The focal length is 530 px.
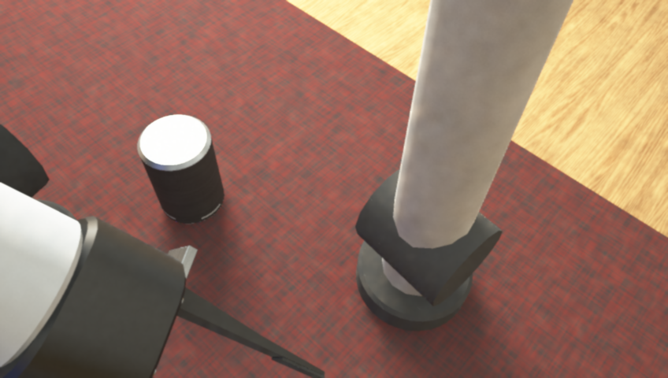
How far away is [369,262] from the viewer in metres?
0.550

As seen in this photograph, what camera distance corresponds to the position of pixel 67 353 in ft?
0.694

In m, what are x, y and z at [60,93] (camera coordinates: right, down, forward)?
(-0.373, -0.131, 0.720)

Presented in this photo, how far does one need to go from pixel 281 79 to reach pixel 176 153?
26.6cm

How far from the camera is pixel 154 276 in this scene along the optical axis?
0.801 ft

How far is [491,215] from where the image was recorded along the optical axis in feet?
2.069

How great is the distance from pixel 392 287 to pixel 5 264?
391 millimetres

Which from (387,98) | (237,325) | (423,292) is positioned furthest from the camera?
(387,98)

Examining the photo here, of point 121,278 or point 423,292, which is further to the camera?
point 423,292

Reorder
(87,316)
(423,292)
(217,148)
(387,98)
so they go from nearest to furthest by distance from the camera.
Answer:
(87,316) < (423,292) < (217,148) < (387,98)

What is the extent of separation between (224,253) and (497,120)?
372mm

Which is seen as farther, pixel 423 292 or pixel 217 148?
pixel 217 148

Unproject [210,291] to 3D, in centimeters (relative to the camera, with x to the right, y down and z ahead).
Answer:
(-13.1, 11.0, 56.3)

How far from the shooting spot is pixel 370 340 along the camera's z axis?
538mm

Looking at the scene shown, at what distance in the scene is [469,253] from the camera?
436 mm

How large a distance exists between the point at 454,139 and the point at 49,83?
0.629 meters

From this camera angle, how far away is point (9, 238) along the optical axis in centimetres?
20.0

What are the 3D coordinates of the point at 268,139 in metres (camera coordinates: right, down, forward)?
(-0.085, -0.064, 0.686)

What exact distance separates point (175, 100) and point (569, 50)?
1.568m

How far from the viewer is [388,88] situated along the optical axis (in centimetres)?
74.7

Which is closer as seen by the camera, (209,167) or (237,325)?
(237,325)

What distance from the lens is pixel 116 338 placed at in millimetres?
225

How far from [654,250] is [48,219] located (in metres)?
0.629
